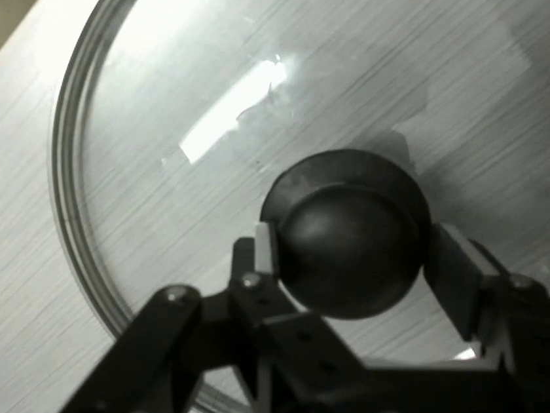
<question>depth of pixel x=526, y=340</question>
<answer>The depth is 9.8 cm.</answer>
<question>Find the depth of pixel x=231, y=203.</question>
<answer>It's about 21.4 cm away.</answer>
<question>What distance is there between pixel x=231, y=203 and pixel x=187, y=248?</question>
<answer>3.2 cm</answer>
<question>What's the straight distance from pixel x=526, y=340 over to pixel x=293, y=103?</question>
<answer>Around 12.6 cm, point to point.</answer>
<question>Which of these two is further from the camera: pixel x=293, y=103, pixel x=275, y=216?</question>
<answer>My answer is pixel x=293, y=103.</answer>
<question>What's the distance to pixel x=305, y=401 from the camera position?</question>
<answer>The depth is 8.5 cm.</answer>
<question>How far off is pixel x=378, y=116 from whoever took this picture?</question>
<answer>Maybe 19.2 cm.</answer>
